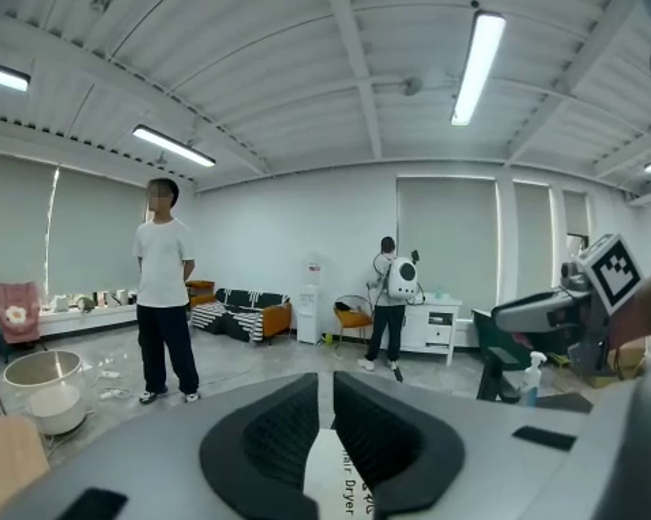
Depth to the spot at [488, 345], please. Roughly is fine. Depth: 1.92 m.
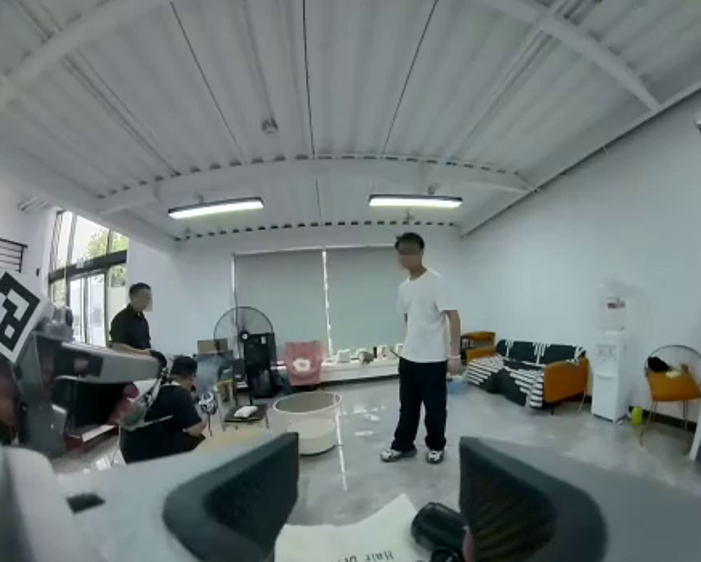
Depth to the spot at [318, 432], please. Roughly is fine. Depth: 1.74 m.
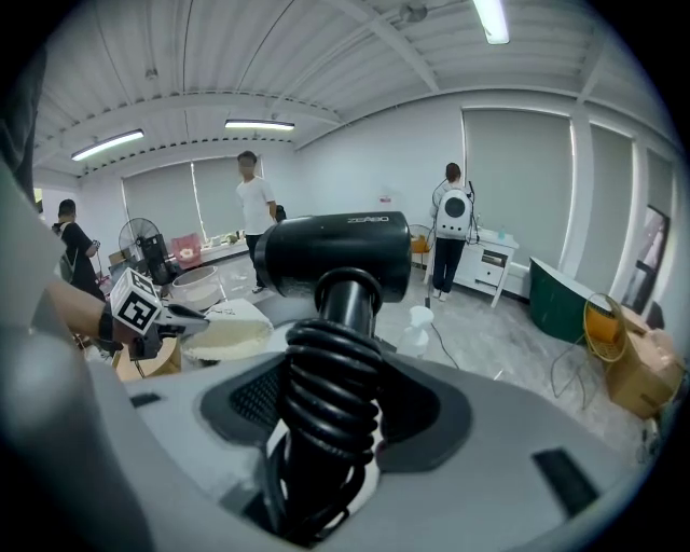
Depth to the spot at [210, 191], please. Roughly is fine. Depth: 2.99 m.
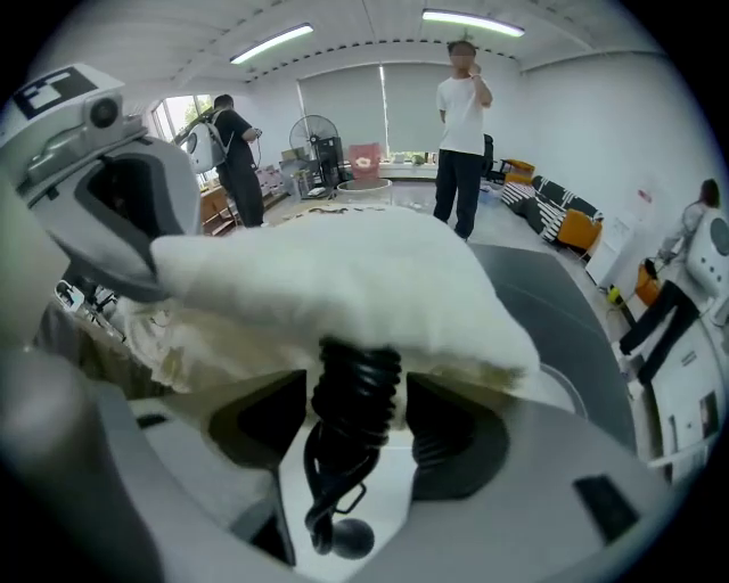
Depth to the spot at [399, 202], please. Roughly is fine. Depth: 2.41 m.
